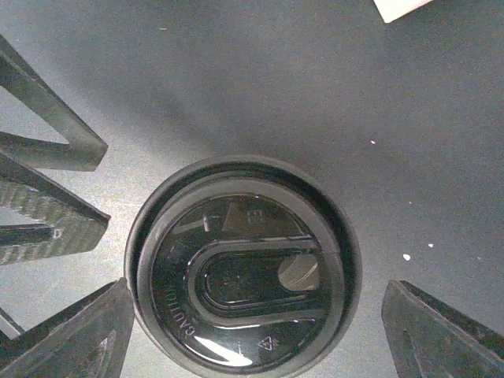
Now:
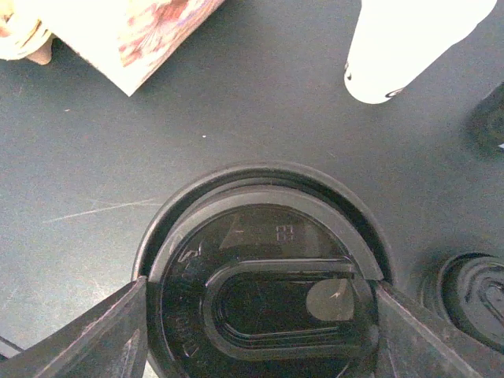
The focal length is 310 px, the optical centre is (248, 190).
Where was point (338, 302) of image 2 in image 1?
moved
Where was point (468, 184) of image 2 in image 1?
out of view
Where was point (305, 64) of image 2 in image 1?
out of view
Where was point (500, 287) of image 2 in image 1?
out of view
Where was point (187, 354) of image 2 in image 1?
moved
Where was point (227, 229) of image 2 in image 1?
moved
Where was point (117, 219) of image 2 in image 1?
hidden
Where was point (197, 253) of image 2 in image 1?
moved
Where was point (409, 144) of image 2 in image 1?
out of view
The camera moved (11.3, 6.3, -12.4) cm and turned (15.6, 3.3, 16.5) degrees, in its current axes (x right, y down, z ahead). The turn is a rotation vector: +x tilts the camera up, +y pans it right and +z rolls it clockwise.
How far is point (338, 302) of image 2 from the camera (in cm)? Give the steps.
In image 1: it moved, so can't triangulate
Estimated depth ≈ 9.6 cm
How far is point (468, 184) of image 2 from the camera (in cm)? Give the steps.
In image 1: out of view, so can't triangulate
Estimated depth ≈ 31.3 cm
